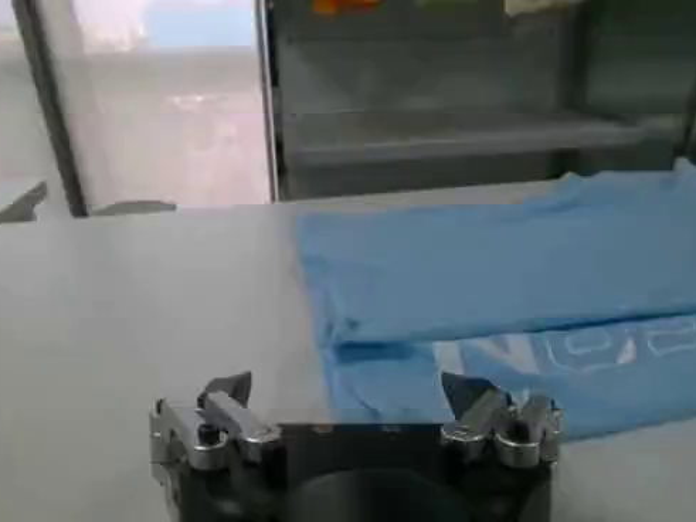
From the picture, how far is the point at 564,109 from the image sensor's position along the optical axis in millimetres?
1441

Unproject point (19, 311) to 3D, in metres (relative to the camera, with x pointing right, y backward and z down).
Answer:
(-0.252, -0.340, 0.038)

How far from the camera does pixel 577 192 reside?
0.563 metres

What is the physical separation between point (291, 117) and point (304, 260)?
1.053 m

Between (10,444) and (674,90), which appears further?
(674,90)

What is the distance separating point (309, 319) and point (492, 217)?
26.1cm

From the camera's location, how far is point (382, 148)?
107.6 cm

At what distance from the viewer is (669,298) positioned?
35.0 centimetres

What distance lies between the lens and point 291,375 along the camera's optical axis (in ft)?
0.904

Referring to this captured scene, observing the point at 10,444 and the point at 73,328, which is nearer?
the point at 10,444

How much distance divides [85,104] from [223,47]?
488mm

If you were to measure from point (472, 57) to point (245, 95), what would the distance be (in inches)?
27.95

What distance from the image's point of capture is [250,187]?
164.4 centimetres

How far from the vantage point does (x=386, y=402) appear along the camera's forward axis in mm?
255

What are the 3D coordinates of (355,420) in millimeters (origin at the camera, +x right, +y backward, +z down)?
(3, -242, 83)

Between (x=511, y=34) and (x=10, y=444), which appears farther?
(x=511, y=34)

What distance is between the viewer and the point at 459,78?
4.692ft
